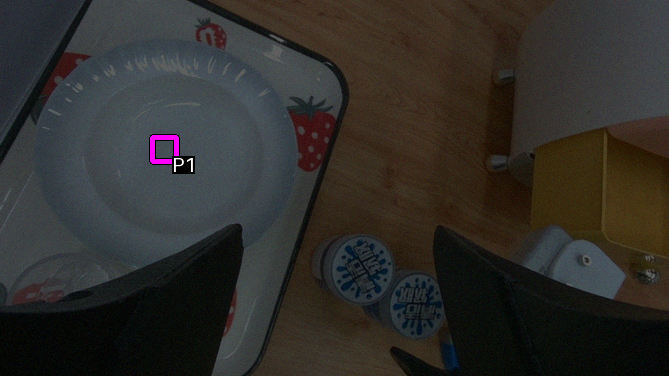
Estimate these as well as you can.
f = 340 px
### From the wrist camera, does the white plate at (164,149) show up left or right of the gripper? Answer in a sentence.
I'd say left.

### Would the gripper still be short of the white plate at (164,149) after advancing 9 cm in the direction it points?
Yes.

